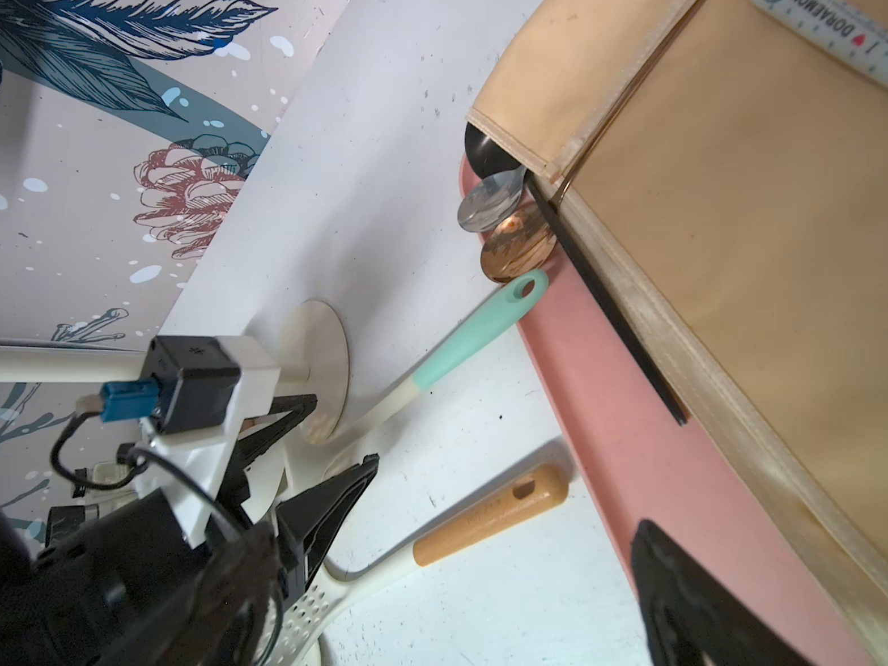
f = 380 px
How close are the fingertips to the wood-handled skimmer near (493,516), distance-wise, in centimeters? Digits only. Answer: 14.1
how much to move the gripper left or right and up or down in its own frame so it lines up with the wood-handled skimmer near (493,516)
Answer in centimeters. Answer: right: 2.4 / down: 10.6
